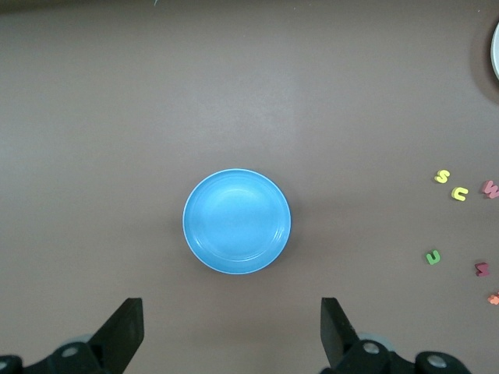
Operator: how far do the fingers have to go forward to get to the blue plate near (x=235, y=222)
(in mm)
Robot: ~408 millimetres
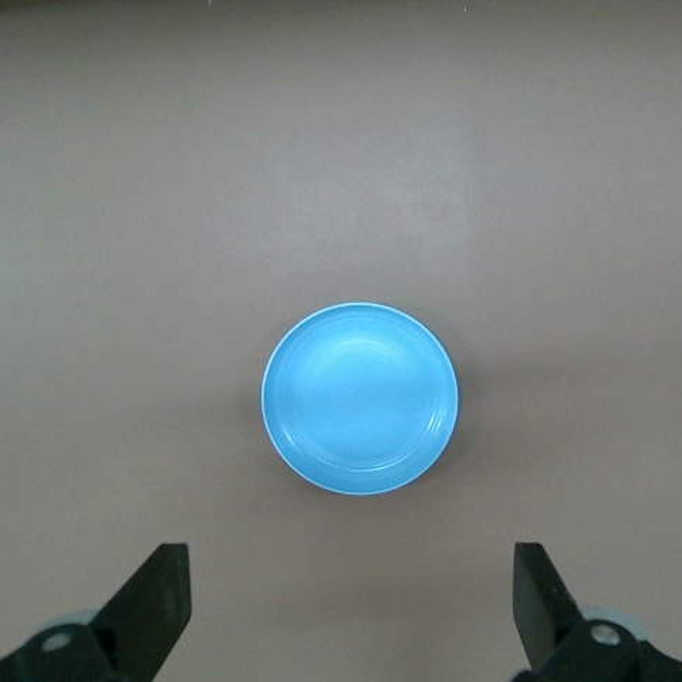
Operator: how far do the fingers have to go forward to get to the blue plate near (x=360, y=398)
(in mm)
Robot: ~409 millimetres
